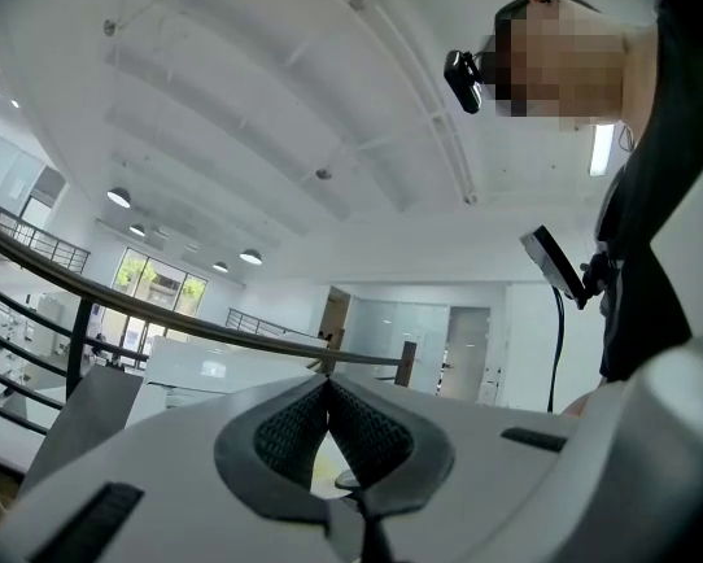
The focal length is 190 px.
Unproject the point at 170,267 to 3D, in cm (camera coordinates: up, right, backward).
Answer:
(47.9, -690.4, -570.6)

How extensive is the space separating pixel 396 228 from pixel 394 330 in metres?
3.035

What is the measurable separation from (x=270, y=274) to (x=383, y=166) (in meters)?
4.655

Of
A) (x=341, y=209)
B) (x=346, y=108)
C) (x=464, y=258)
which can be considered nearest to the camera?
(x=346, y=108)

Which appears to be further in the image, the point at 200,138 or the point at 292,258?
the point at 292,258

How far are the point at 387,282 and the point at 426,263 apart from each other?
0.817 meters

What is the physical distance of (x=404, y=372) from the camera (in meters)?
2.965

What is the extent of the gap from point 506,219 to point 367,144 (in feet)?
8.752

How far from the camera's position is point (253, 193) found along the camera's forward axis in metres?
4.289

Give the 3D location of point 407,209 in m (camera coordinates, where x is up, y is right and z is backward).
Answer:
(1.505, 1.206, -3.945)

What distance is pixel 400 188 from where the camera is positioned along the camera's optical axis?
3571mm

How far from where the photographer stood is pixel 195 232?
572.6 centimetres

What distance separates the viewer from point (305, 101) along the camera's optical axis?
201.1 cm

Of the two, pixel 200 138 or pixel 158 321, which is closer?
pixel 158 321

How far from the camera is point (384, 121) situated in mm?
2328

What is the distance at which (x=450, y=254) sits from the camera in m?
3.308

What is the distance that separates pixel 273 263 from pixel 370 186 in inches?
159.60

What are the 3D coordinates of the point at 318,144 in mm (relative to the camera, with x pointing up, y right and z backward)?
(2351, -523, -2896)

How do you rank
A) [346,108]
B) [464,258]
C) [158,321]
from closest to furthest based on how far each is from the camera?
[158,321] → [346,108] → [464,258]

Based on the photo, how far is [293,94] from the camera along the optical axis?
188.8 cm

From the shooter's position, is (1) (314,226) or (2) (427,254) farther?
(1) (314,226)

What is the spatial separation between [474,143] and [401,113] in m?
1.083

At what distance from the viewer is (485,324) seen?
14.814 ft
